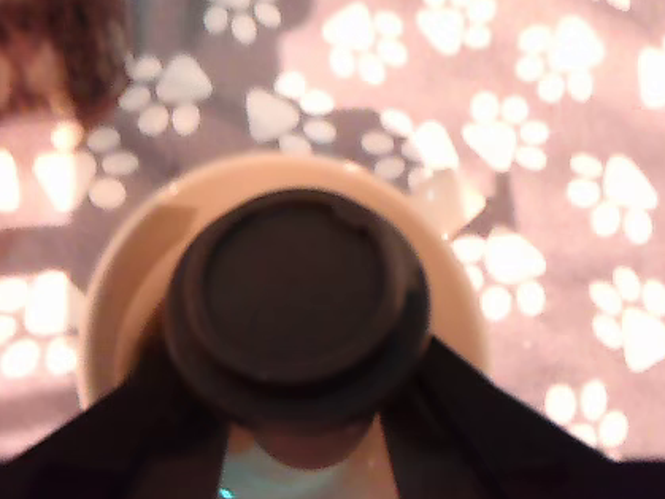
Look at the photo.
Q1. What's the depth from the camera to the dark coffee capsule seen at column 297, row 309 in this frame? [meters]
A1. The camera is 0.087 m from the dark coffee capsule seen at column 297, row 309.

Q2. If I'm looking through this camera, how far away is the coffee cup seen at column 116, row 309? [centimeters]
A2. 15.3 cm or so.

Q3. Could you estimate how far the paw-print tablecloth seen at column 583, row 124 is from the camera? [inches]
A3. About 10.3 in from the camera.

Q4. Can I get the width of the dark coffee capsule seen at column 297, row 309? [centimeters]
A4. Approximately 3.1 cm.

